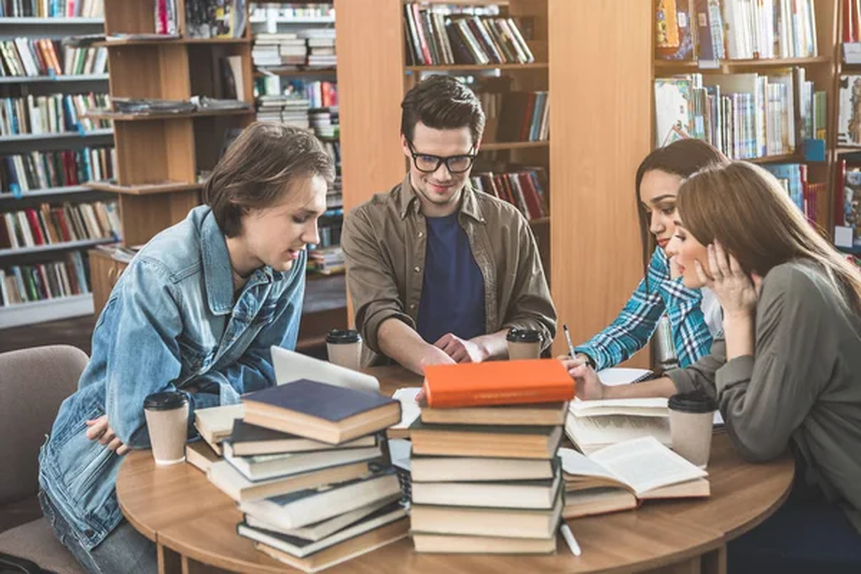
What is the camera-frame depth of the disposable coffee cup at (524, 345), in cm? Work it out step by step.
Edge pixels: (507, 343), (541, 343)
Physical span across the view ≈ 7.0 cm
Span in pixels = 541 - 507 = 34 px
Focal length ≈ 1020 px
Depth = focal length · physical span / span in pixels = 1020 · 7.0 / 34 = 210.0 cm
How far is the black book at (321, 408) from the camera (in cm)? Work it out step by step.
Edge pixels: (243, 396), (394, 425)
Physical span across the view ≈ 20.9 cm
Span in pixels = √((394 - 243)² + (425 - 396)²) = 154 px
Depth = focal length · physical span / span in pixels = 1020 · 20.9 / 154 = 138.4 cm
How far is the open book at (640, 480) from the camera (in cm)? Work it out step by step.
Edge pixels: (565, 490), (707, 472)
Physical span across the view ≈ 21.5 cm
Span in pixels = √((707 - 565)² + (490 - 472)²) = 143 px
Depth = focal length · physical span / span in pixels = 1020 · 21.5 / 143 = 153.4 cm
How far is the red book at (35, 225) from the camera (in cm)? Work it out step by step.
Edge pixels: (31, 208), (41, 245)
Physical span across the view ≈ 24.5 cm
Span in pixels = √((41 - 31)² + (245 - 208)²) = 38 px
Depth = focal length · physical span / span in pixels = 1020 · 24.5 / 38 = 657.6 cm
